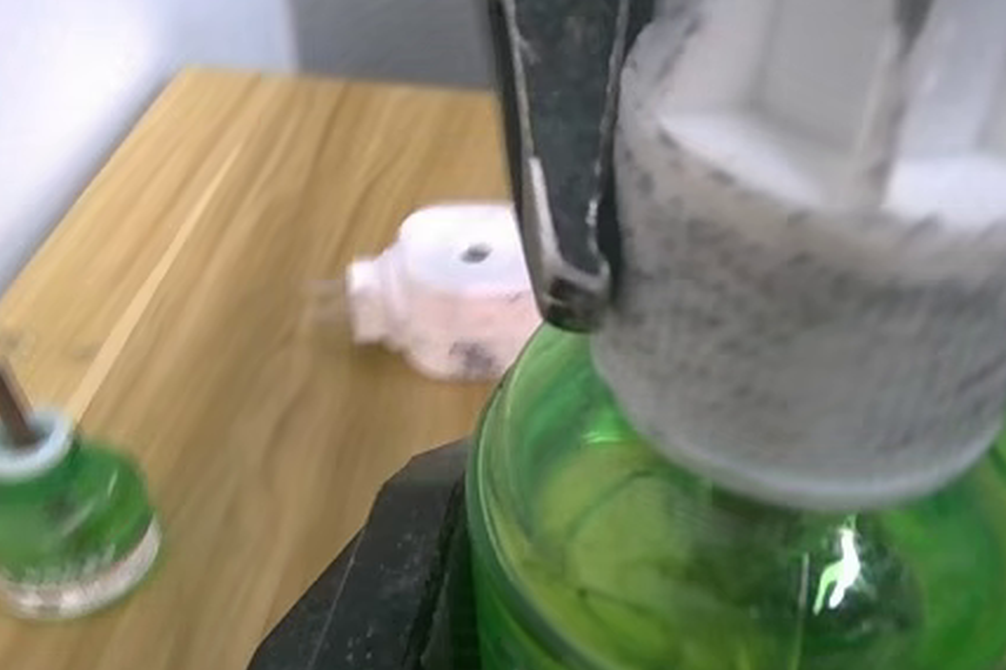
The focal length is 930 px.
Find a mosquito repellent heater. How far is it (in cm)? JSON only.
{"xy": [452, 287], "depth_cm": 32.5}
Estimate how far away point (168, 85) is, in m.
0.48
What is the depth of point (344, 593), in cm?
6.7
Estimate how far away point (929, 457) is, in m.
0.05
